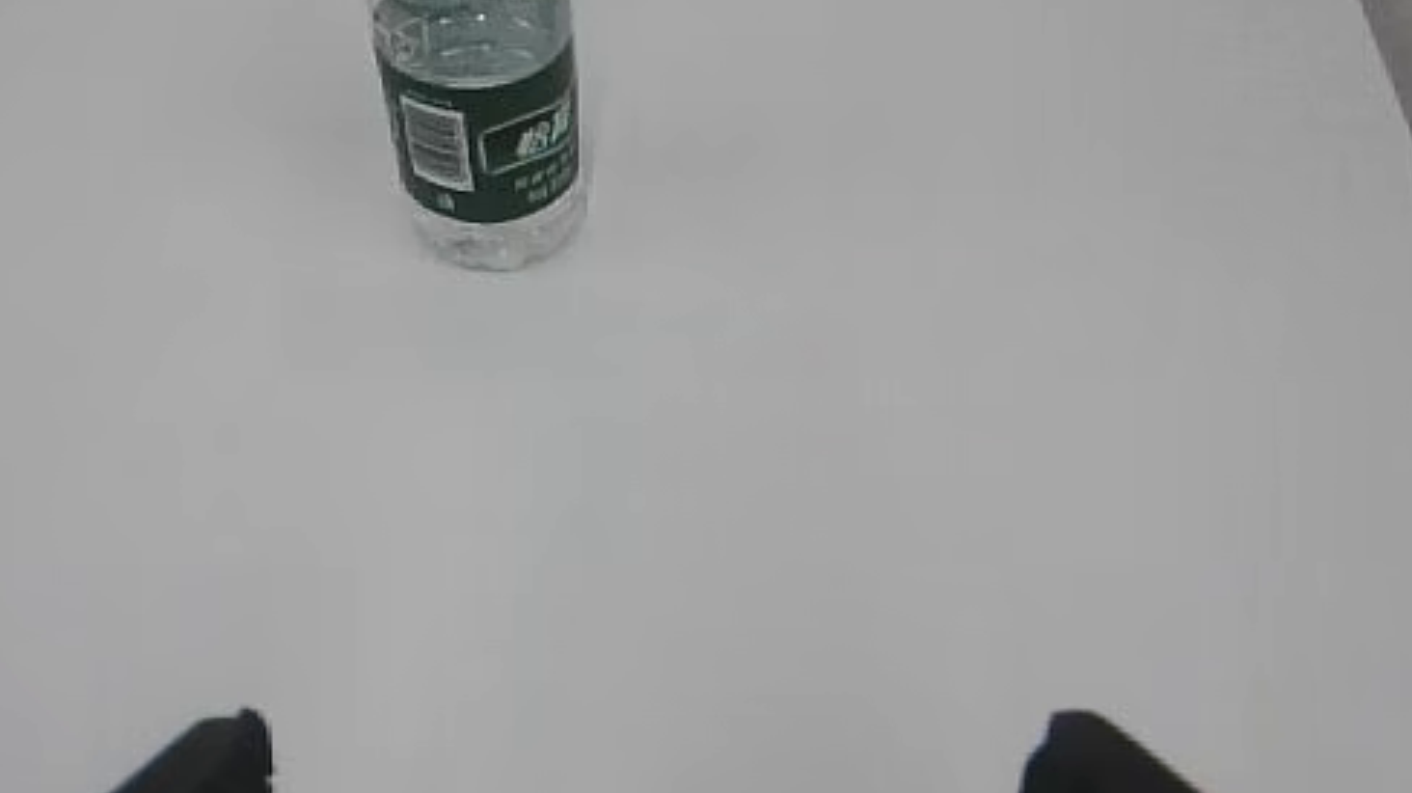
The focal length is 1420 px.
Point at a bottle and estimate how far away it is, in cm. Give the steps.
Position in the image: (475, 53)
Endpoints: (374, 53), (573, 36)
Size in pixels = sqrt((573 - 374)^2 + (53 - 36)^2) = 200 px
True size: about 5.8 cm
Distance = focal length * true size / size in pixels = 1420 * 5.8 / 200 = 41.2 cm
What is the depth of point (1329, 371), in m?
0.451
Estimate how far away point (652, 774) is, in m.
0.363
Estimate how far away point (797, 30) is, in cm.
55.3
